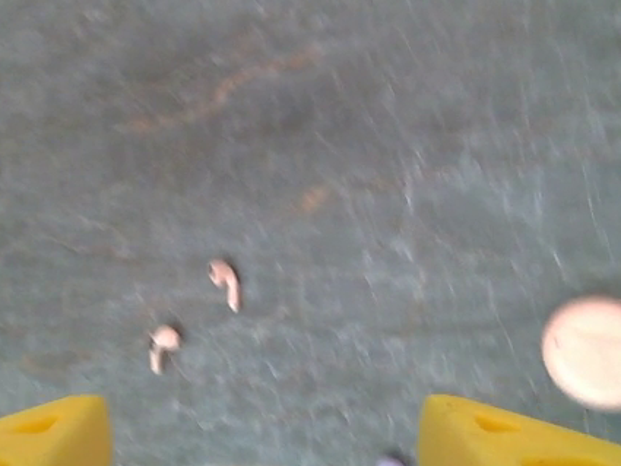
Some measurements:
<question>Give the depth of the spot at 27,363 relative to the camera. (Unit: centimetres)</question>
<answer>44.2cm</answer>
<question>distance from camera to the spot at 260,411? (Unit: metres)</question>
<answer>0.356m</answer>
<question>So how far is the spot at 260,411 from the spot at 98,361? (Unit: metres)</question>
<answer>0.138m</answer>
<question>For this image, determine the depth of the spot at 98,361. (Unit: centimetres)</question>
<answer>41.3cm</answer>
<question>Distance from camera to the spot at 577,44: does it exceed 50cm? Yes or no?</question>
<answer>No</answer>
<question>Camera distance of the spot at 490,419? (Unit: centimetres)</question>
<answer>8.4cm</answer>
